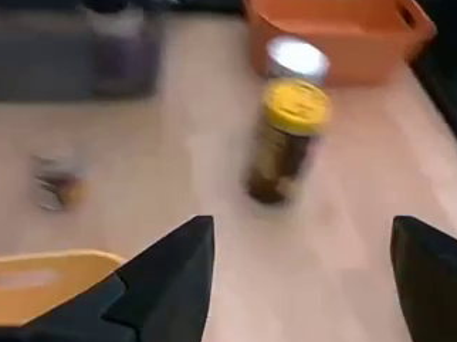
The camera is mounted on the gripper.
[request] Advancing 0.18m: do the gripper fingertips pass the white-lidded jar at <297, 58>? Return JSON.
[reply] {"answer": false}
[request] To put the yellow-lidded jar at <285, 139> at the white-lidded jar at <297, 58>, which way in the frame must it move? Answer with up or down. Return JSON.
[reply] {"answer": "up"}
